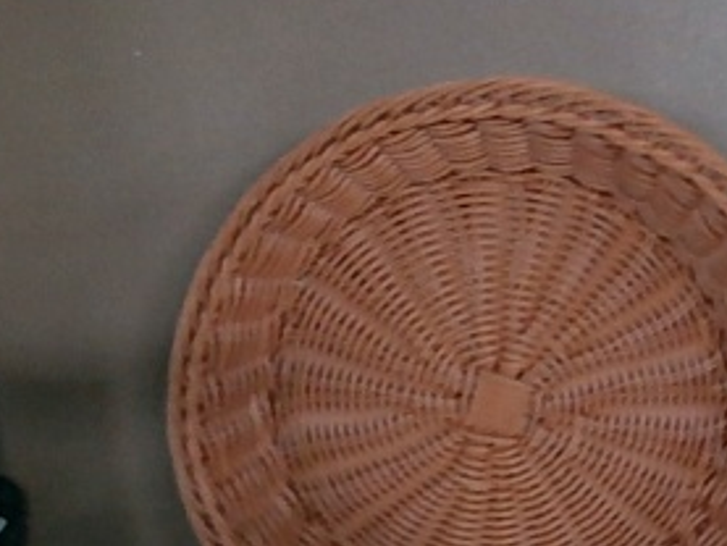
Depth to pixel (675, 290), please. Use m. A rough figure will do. Maybe 0.47 m.
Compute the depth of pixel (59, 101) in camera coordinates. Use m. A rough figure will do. 0.51 m.
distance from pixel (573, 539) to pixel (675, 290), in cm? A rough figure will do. About 13 cm apart.
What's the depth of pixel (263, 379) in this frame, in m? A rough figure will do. I'd estimate 0.49 m.
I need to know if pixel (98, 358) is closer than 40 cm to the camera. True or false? false
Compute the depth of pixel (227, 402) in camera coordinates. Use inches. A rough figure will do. Looks like 19 in.
